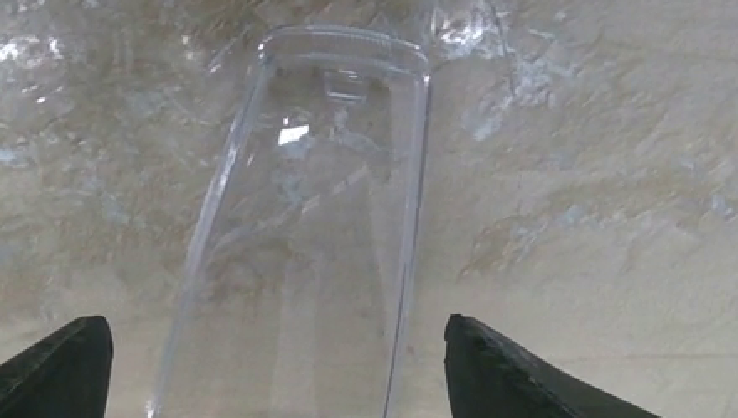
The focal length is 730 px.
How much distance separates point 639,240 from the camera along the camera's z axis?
202 millimetres

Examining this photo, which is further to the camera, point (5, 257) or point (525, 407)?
point (5, 257)

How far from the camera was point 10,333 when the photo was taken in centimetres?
20.0

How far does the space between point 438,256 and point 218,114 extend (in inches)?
2.79

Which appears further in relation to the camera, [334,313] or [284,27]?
[334,313]

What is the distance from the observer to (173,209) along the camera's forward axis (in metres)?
0.181

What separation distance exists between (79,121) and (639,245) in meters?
0.147

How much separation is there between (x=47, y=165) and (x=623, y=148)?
0.455ft

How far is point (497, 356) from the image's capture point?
12.0 cm

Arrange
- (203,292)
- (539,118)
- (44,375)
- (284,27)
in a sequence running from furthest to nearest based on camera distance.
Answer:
1. (203,292)
2. (539,118)
3. (284,27)
4. (44,375)

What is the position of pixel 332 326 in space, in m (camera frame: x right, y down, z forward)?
(-0.011, 0.034, 0.210)

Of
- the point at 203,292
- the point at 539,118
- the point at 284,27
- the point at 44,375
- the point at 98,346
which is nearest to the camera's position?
the point at 44,375

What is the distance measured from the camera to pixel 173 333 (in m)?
0.206

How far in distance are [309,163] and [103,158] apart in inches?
1.95

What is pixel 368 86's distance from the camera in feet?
0.546

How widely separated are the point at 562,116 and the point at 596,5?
2.6cm

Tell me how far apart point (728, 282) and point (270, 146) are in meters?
0.135

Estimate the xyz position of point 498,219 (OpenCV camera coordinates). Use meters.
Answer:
(0.033, 0.003, 0.193)

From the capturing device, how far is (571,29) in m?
0.164

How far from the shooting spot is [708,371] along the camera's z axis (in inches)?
9.36

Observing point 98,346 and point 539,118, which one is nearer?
point 98,346

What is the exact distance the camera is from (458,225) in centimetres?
19.3

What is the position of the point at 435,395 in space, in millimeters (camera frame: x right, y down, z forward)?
(20, 59, 233)
